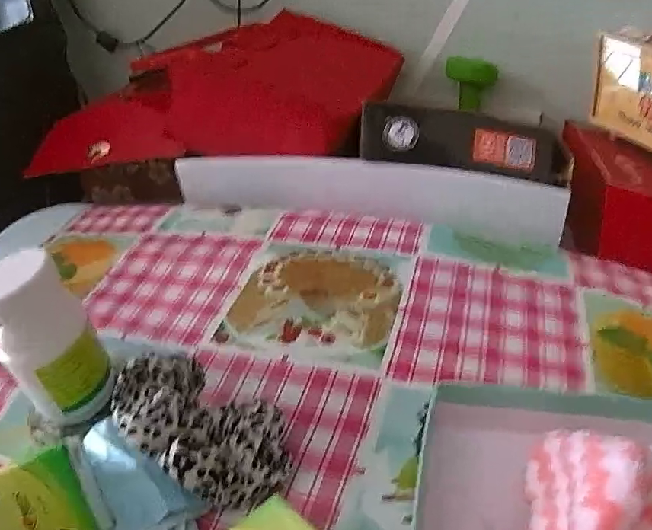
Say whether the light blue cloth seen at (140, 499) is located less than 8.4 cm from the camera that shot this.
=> no
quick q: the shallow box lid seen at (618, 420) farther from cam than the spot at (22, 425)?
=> no
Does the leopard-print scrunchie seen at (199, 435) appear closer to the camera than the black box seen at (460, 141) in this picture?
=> yes
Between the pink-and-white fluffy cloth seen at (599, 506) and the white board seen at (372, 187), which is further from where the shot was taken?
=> white board
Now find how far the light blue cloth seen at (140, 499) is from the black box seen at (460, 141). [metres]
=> 0.38
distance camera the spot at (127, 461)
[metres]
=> 0.20
